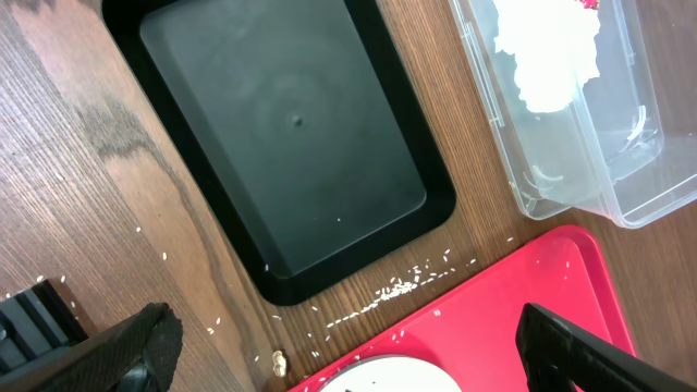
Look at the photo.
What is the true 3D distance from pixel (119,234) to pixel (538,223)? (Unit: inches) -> around 16.0 in
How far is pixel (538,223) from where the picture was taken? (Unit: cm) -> around 38.1 cm
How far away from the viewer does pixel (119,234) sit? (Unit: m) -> around 0.294 m
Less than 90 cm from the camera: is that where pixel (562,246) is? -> yes
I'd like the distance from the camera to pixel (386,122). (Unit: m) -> around 0.328 m
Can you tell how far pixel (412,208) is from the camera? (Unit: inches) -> around 13.5 in
